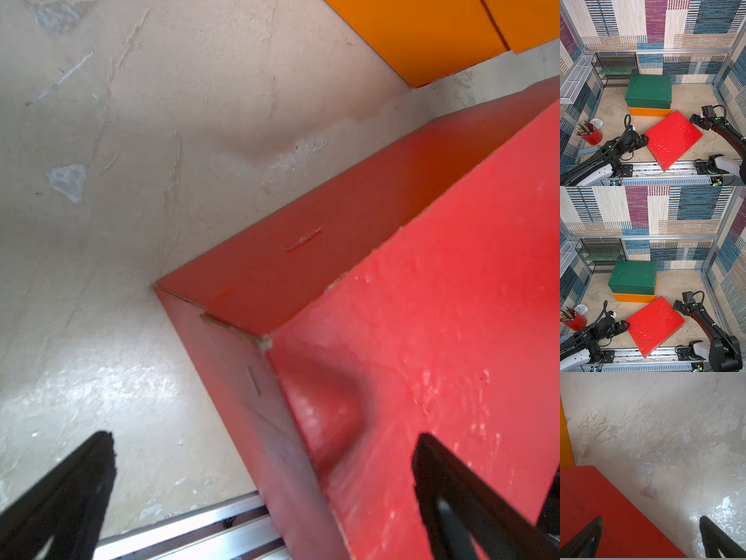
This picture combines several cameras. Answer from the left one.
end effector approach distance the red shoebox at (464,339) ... 5.1 centimeters
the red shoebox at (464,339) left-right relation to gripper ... right
